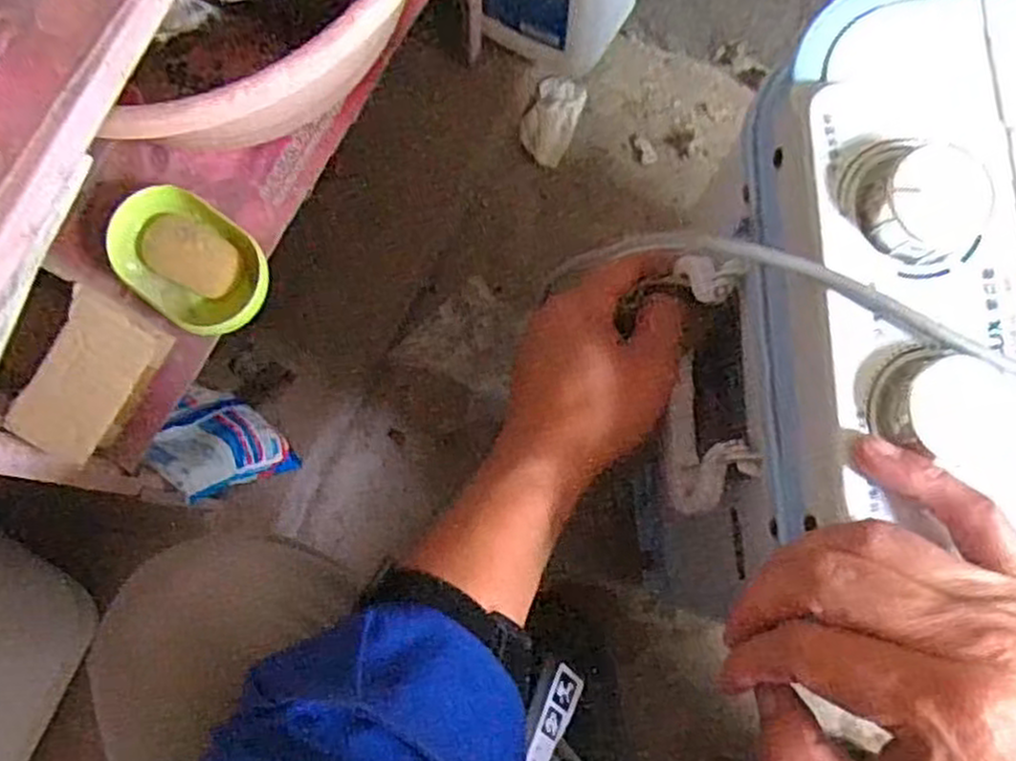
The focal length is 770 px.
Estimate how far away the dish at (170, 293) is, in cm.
50.3
